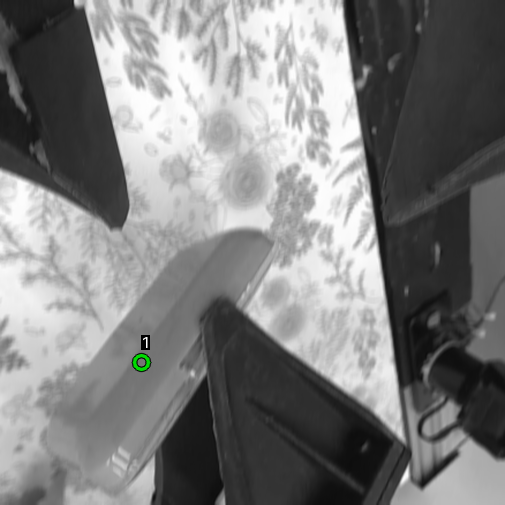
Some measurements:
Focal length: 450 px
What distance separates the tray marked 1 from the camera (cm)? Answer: 15.3 centimeters.
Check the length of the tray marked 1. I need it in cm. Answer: Somewhere around 10.4 centimeters.
